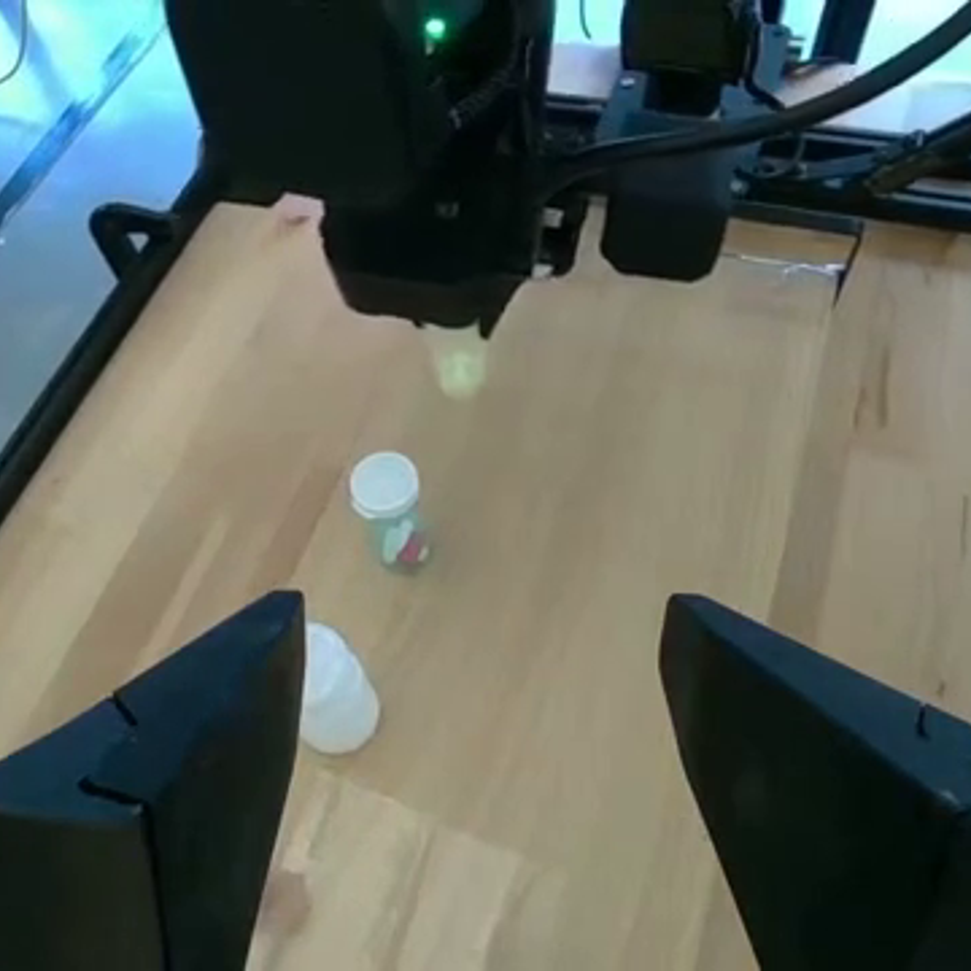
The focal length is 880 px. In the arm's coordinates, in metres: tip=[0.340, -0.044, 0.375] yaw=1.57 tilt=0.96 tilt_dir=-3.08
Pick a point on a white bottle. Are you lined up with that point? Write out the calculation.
White bottle: pixel (338, 699)
Going straight down, the gripper lands at: (498, 932)
Offset right in the picture ≈ -0.051 m
Offset up in the picture ≈ 0.068 m
Picture right, in the arm's axes = (cos(yaw), sin(yaw)) = (cos(1.57), sin(1.57)) = (0.001, 1.000)
Picture up, in the arm's axes = (-sin(yaw), cos(yaw)) = (-1.000, 0.001)
Move = offset right × picture right + offset up × picture up = -0.051 × (0.001, 1.000) + 0.068 × (-1.000, 0.001) = (-0.068, -0.051) m
Goal = tip + move = (0.340, -0.044) + (-0.068, -0.051) = (0.272, -0.095) m
Distance to move = √((-0.068)² + (-0.051)²) = 0.085 m
Lined up (within 0.02 m)? 0.085 ≥ 0.02, so no
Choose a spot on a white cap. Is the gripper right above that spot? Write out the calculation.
White cap: pixel (387, 476)
Going straight down, the gripper lands at: (498, 932)
Offset right in the picture ≈ -0.033 m
Offset up in the picture ≈ 0.150 m
Picture right, in the arm's axes = (cos(yaw), sin(yaw)) = (cos(1.57), sin(1.57)) = (0.001, 1.000)
Picture up, in the arm's axes = (-sin(yaw), cos(yaw)) = (-1.000, 0.001)
Move = offset right × picture right + offset up × picture up = -0.033 × (0.001, 1.000) + 0.150 × (-1.000, 0.001) = (-0.150, -0.033) m
Goal = tip + move = (0.340, -0.044) + (-0.150, -0.033) = (0.190, -0.077) m
Distance to move = √((-0.150)² + (-0.033)²) = 0.154 m
Lined up (within 0.02 m)? 0.154 ≥ 0.02, so no
